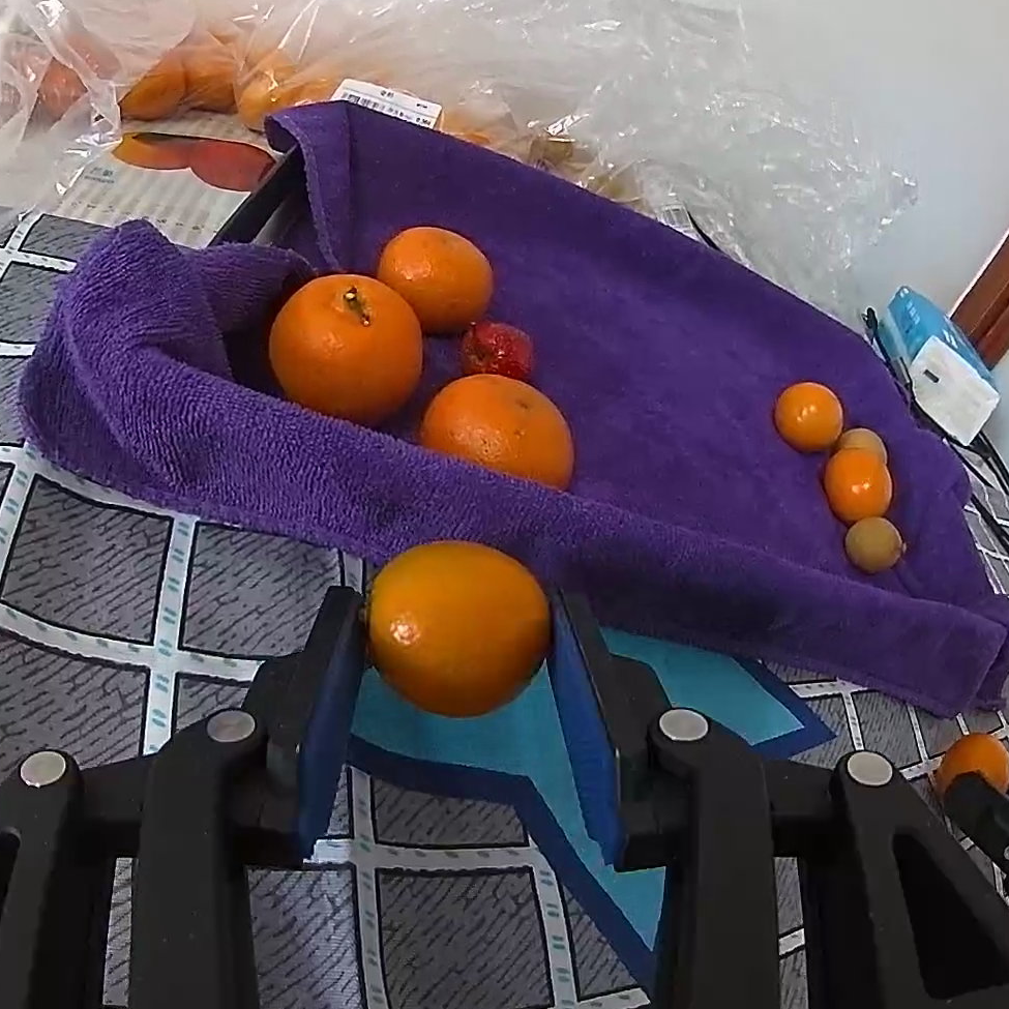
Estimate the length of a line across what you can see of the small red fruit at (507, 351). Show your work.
Physical span: about 2.3 cm
Edges: (461, 346), (533, 354)
Span in pixels = sqrt((533 - 461)^2 + (354 - 346)^2) = 72 px
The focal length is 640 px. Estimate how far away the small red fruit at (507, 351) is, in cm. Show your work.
Depth = focal length * physical span / span in pixels = 640 * 2.3 / 72 = 20.4 cm
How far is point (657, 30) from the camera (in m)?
0.328
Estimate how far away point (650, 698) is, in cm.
8.3
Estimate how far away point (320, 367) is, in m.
0.154
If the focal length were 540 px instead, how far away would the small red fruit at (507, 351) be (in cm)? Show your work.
Depth = focal length * physical span / span in pixels = 540 * 2.3 / 72 = 17.2 cm
